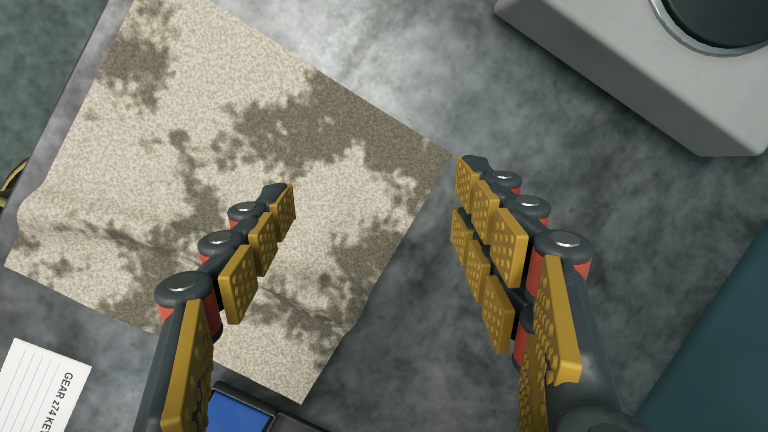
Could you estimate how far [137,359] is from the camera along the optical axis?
391 millimetres

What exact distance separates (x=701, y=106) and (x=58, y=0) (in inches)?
60.70

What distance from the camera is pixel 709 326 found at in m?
0.433

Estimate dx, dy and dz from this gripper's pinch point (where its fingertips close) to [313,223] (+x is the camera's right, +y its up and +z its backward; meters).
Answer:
(-0.066, -0.007, -0.214)

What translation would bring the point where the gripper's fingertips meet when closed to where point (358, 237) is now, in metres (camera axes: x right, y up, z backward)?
(-0.021, -0.022, -0.220)

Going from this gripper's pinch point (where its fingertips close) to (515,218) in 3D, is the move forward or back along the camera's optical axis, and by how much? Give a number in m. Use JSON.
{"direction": "back", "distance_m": 0.052}

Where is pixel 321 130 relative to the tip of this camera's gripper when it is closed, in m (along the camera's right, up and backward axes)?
(-0.056, 0.083, -0.202)

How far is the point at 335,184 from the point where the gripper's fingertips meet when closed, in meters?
0.217

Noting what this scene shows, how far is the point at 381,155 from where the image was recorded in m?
0.379

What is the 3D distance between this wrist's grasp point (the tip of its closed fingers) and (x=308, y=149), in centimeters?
22.4

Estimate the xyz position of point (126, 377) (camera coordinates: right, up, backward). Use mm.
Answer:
(-265, -166, -393)

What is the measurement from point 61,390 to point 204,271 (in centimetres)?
41.6

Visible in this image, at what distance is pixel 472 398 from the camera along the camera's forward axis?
0.431 meters

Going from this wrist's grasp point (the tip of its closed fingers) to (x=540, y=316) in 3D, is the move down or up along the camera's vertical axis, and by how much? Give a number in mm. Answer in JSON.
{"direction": "down", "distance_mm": 23}

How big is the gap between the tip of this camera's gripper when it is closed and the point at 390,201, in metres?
0.219

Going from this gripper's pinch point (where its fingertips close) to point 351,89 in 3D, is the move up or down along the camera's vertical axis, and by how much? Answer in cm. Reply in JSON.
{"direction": "up", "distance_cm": 12.3}

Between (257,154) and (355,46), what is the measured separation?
140 millimetres

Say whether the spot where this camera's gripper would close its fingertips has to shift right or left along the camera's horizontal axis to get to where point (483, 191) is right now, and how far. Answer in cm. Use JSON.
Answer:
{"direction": "right", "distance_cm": 4.0}

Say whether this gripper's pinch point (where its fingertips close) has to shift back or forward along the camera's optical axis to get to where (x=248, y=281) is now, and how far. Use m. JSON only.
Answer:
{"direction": "back", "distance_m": 0.043}

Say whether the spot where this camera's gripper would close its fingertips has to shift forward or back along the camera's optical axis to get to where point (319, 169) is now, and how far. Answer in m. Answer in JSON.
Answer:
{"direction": "forward", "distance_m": 0.207}
